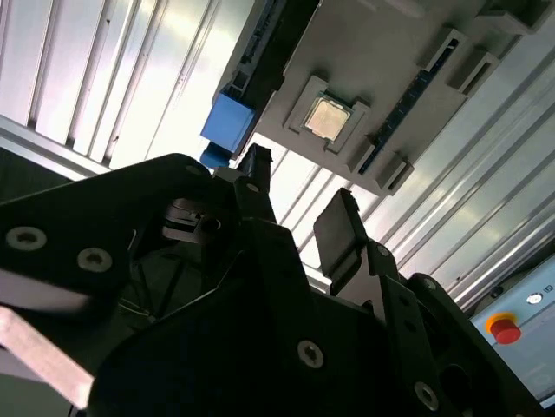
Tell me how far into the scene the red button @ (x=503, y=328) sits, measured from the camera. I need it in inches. It's 15.6 in away.
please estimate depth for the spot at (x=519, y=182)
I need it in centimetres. I'd say 36.7 cm.
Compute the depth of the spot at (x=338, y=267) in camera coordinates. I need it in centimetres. About 12.8 cm.
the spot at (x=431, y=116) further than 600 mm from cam no
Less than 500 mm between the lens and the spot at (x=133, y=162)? yes
